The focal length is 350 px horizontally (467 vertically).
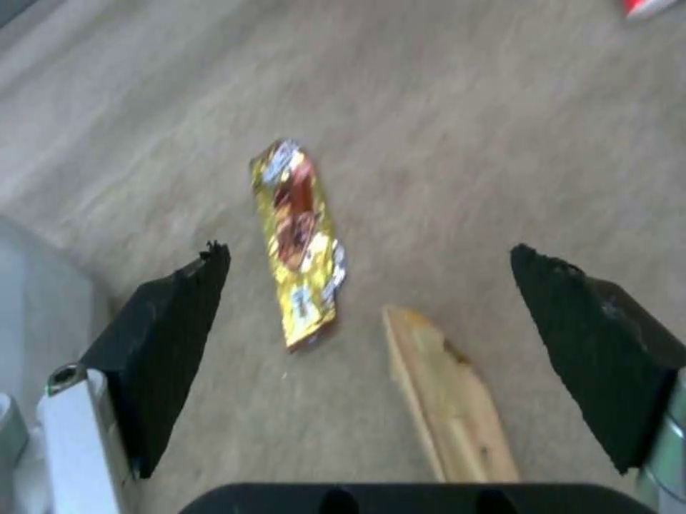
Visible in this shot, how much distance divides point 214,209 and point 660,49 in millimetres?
493

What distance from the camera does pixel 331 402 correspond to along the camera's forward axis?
0.327 meters

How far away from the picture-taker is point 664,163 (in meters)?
0.303

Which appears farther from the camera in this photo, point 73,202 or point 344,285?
point 73,202

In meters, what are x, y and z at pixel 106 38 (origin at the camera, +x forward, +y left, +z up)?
(0.664, 0.456, 0.320)

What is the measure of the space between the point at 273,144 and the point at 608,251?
36.0cm

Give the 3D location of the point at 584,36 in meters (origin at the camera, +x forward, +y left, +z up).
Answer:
(0.361, -0.251, 0.175)

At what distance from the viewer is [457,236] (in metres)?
0.338

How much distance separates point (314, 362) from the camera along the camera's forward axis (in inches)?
13.54

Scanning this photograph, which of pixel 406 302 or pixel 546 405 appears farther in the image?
pixel 406 302

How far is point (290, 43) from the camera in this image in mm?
493

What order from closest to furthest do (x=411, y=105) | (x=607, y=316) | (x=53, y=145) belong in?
(x=607, y=316)
(x=411, y=105)
(x=53, y=145)

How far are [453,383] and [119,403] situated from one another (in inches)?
9.61

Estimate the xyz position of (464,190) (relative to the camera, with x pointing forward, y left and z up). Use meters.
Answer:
(0.350, -0.122, 0.052)

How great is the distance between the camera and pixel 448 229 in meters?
0.343

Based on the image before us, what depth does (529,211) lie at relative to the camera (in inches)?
12.78

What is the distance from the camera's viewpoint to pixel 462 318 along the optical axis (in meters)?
0.315

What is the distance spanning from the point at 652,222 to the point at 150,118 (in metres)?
0.629

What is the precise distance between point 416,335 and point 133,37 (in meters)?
0.664

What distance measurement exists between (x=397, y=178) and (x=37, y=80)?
2.539ft

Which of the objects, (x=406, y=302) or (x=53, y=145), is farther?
(x=53, y=145)

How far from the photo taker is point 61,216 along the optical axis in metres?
0.534

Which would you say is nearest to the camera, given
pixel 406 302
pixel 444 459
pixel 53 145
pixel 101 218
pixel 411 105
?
pixel 444 459
